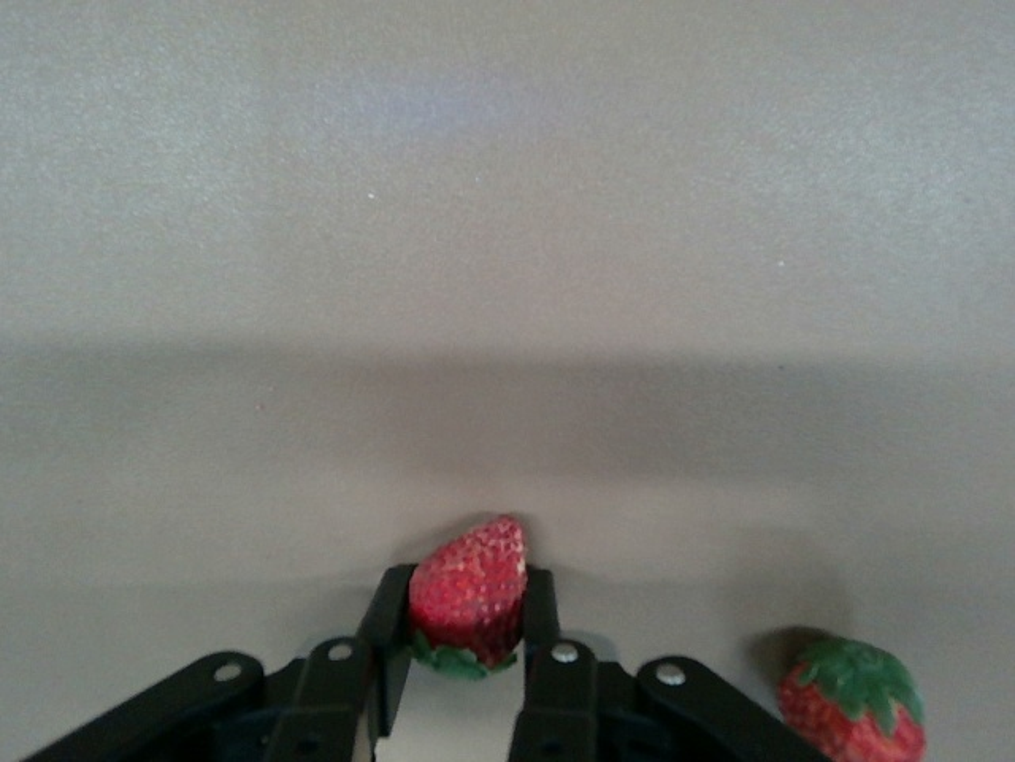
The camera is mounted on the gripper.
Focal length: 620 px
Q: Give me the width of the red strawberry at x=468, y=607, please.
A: 26 millimetres
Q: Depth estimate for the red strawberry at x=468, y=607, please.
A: 136 millimetres
